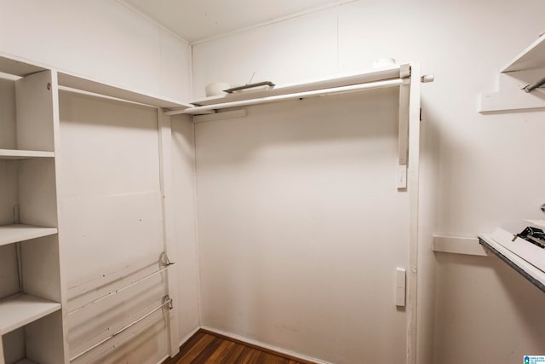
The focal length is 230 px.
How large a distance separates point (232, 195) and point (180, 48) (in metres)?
1.37

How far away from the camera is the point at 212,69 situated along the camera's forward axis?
2062 millimetres

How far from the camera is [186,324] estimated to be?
2.10 m

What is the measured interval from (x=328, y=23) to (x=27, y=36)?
5.69ft

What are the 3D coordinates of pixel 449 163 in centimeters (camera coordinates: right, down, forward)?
(108, -11, 143)

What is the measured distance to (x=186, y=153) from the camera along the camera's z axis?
2098 mm

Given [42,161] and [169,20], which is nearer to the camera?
[42,161]

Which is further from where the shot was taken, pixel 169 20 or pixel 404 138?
pixel 169 20

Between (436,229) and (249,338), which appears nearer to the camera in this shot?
(436,229)

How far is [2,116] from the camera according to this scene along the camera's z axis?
1.08 m

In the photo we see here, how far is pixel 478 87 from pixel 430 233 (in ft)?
2.97

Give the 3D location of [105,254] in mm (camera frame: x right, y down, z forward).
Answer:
(-1067, 462, 1488)

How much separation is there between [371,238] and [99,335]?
186 cm

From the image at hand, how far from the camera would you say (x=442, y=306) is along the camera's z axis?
58.6 inches

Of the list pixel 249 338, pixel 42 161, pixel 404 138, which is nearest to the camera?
pixel 42 161

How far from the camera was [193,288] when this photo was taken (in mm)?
2172

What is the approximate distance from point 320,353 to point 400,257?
0.99 metres

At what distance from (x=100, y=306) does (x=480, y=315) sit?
7.73ft

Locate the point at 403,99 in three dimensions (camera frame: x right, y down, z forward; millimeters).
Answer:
(762, -481, 1359)

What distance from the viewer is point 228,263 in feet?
6.92

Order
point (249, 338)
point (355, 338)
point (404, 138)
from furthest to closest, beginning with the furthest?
point (249, 338), point (355, 338), point (404, 138)

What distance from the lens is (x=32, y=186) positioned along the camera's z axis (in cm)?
110

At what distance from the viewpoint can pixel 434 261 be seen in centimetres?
149
